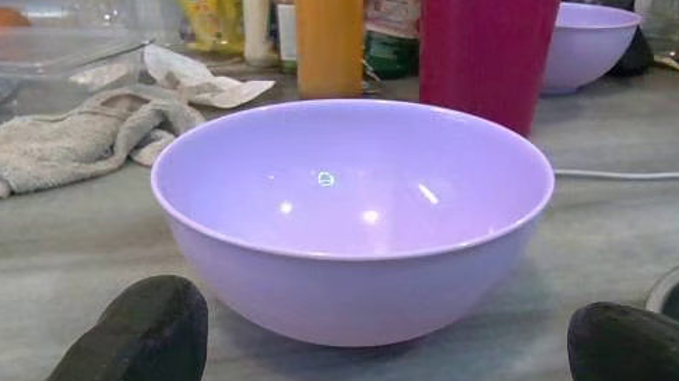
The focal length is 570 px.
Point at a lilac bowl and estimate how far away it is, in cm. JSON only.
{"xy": [354, 215], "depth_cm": 24.7}
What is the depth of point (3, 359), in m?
0.203
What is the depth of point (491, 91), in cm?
36.6
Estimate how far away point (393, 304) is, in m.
0.163
